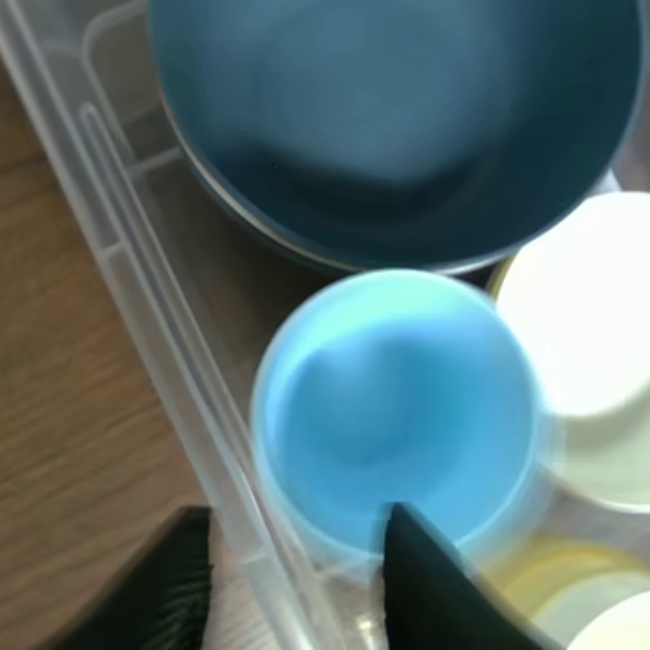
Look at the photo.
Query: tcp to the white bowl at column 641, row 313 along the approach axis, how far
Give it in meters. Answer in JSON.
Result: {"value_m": 0.169}
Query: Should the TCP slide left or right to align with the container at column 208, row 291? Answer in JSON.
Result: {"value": "left"}
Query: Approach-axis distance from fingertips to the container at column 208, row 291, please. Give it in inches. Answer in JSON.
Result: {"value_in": 7.2}
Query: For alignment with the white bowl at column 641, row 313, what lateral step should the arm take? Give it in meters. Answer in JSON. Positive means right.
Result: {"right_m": 0.164}
